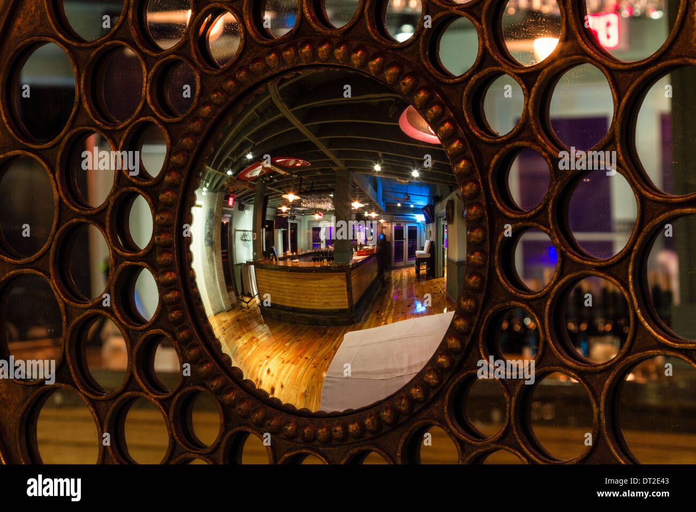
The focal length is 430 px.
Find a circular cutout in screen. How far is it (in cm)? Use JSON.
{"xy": [42, 92], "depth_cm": 30.1}
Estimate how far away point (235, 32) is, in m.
0.256
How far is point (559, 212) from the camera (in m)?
0.204
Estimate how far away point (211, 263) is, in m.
0.262
